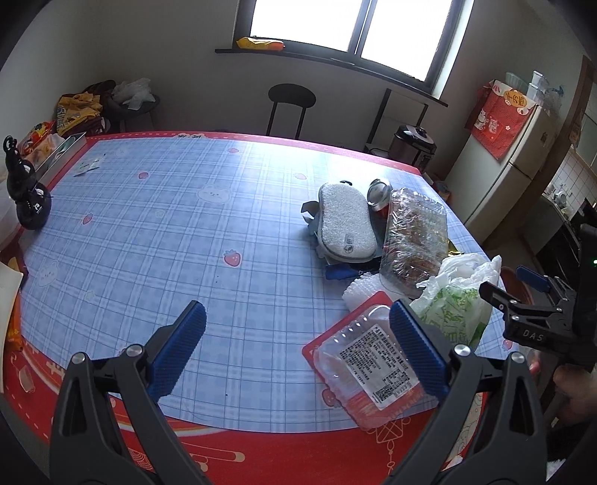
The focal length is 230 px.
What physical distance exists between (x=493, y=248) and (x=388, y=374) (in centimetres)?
239.2

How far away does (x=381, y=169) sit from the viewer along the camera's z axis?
1.929 ft

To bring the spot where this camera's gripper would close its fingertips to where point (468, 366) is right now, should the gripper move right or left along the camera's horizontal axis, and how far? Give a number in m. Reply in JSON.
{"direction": "right", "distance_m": 0.059}

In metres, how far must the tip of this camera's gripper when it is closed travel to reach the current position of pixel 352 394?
0.14

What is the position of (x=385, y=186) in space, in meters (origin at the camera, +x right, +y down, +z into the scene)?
(0.149, -0.092, 0.371)

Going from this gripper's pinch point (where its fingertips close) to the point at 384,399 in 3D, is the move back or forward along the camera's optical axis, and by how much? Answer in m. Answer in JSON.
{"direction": "forward", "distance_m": 0.043}

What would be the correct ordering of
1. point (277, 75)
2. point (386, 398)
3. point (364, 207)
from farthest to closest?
point (277, 75)
point (364, 207)
point (386, 398)

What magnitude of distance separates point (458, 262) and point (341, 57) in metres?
1.41

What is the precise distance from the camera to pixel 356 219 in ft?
1.15

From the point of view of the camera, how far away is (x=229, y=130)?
4.086ft

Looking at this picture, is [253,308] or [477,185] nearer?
[253,308]

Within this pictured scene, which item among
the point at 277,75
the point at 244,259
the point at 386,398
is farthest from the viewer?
the point at 277,75

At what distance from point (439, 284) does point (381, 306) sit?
0.253 feet

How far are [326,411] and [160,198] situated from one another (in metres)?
0.43

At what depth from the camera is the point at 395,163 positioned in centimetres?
64.4

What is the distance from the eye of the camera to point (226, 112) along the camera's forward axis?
3.770ft

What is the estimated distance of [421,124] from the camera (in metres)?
1.36

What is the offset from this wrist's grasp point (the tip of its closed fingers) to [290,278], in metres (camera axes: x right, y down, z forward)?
(-0.012, 0.020, 0.190)

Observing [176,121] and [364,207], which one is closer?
[364,207]

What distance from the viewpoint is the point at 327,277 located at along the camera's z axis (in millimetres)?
316

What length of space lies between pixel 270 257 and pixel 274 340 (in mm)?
125

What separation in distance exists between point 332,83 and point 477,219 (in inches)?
54.79

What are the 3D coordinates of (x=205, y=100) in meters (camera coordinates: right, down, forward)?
(-0.535, -0.791, 1.057)

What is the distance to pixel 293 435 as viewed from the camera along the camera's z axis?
18.5 cm

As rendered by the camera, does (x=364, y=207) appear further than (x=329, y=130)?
No

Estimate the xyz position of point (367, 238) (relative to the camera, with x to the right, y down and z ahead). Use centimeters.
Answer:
(10.2, -0.1, 33.3)

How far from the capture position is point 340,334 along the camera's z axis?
0.22 m
